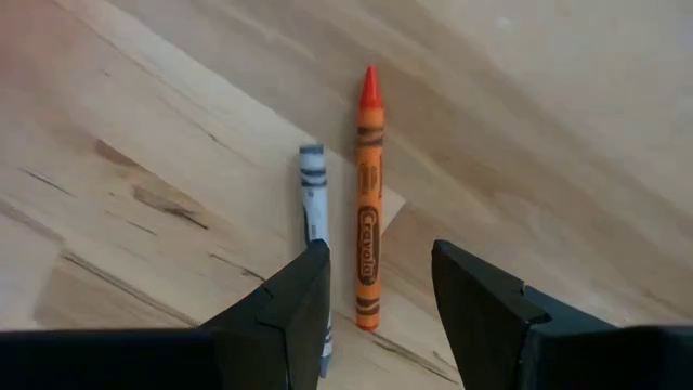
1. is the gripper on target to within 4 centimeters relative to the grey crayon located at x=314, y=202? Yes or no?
Yes.
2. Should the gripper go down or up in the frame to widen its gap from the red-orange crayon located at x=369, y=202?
Down.
